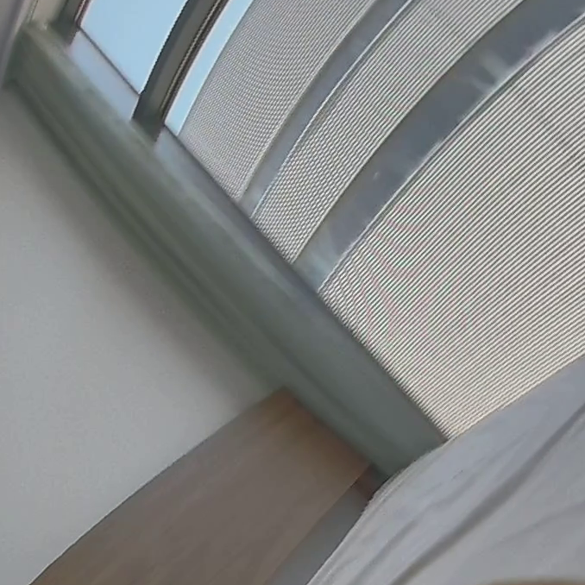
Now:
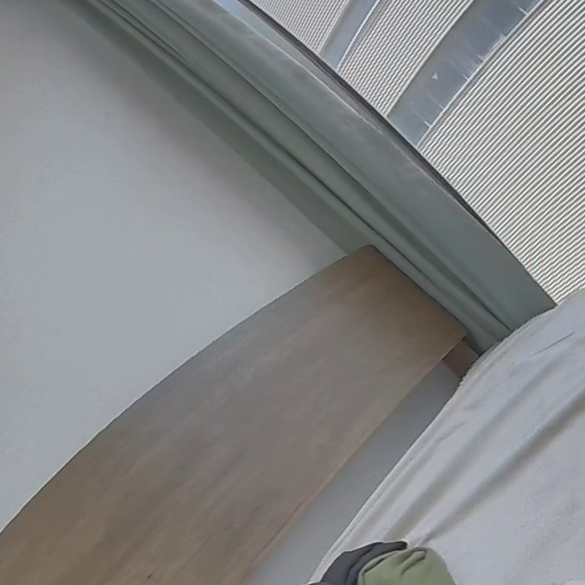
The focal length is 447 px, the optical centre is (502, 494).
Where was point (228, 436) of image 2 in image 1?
[164, 563]
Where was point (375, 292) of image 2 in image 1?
[291, 429]
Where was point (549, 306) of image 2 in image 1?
[439, 444]
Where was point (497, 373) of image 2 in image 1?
[386, 511]
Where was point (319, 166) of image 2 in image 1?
[245, 316]
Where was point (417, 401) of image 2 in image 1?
[325, 527]
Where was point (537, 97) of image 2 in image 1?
[424, 266]
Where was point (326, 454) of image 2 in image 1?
[246, 577]
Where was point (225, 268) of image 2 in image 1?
[162, 407]
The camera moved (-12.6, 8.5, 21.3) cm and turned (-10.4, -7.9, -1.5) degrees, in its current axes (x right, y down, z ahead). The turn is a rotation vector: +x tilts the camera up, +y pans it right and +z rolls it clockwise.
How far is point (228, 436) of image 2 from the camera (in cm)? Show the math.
Match in image 1: (164, 563)
Lens distortion: too large to triangulate
Estimated depth: about 79.2 cm
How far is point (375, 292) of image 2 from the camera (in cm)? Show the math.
Match in image 1: (291, 429)
Lens distortion: too large to triangulate
Estimated depth: about 111.7 cm
